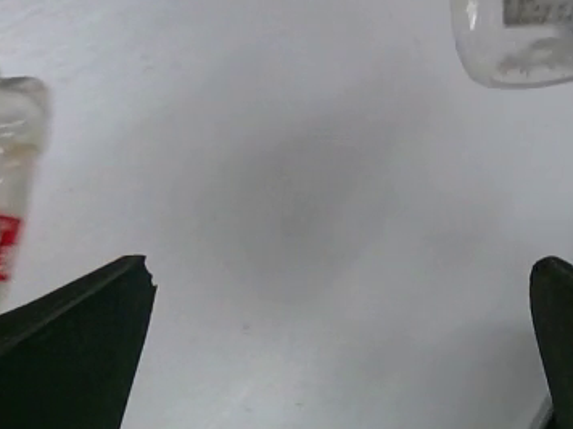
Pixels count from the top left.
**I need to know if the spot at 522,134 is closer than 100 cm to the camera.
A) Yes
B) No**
A

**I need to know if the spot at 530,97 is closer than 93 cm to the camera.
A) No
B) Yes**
B

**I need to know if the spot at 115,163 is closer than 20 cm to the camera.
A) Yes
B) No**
B

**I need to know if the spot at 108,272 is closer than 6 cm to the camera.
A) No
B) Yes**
A

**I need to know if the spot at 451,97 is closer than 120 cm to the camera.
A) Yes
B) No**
A

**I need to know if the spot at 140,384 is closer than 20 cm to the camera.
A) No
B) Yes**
A

